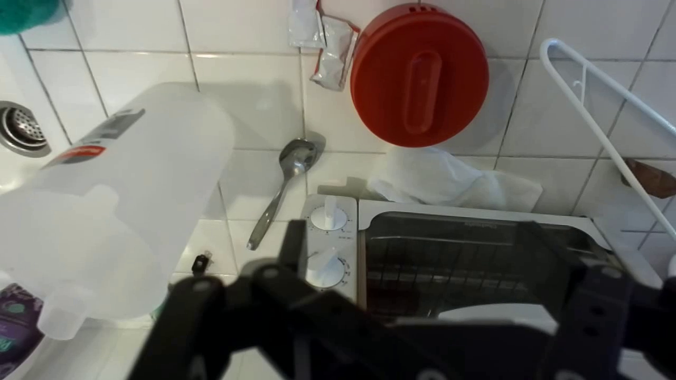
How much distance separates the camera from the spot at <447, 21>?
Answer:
The camera is 30.2 cm from the spot at <447, 21>.
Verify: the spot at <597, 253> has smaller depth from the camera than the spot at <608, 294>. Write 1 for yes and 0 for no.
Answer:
0
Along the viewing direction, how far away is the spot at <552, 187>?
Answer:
Somewhere near 47.0 cm.
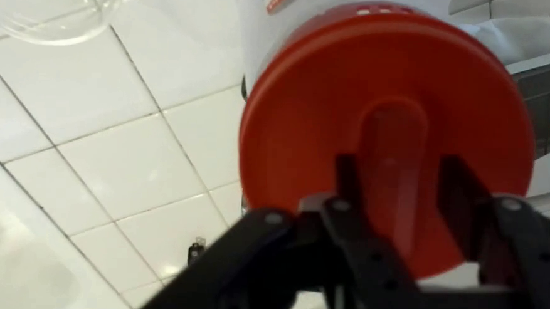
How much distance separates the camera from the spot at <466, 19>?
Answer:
The camera is 42.3 cm from the spot at <466, 19>.
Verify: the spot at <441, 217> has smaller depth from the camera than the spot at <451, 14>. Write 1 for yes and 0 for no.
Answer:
1
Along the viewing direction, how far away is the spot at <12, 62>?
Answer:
Somewhere near 42.4 cm.
